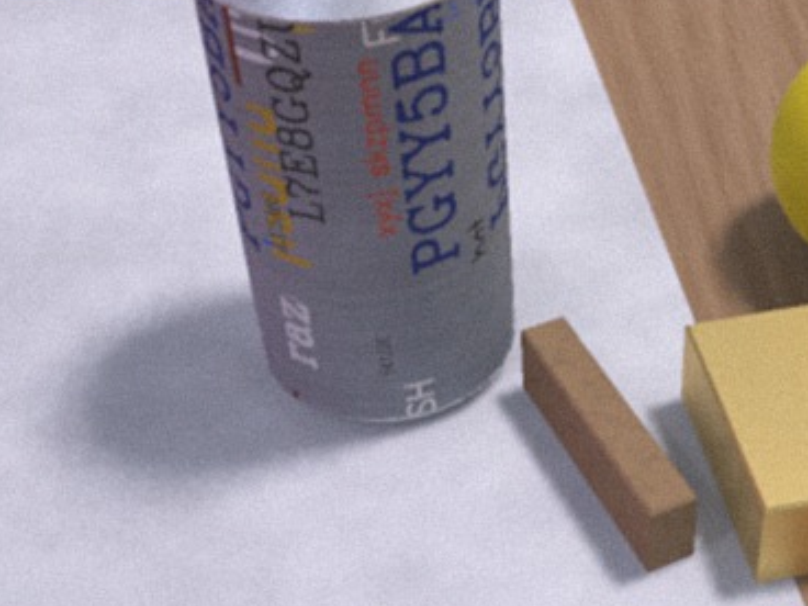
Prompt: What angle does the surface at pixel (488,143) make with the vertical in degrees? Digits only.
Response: 0

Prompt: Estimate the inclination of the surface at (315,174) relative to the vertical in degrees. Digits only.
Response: 0

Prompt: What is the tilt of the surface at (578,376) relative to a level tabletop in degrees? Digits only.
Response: 0

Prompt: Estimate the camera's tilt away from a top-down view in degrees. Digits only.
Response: 48

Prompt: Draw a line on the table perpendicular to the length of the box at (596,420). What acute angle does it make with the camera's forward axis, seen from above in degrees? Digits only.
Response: 68

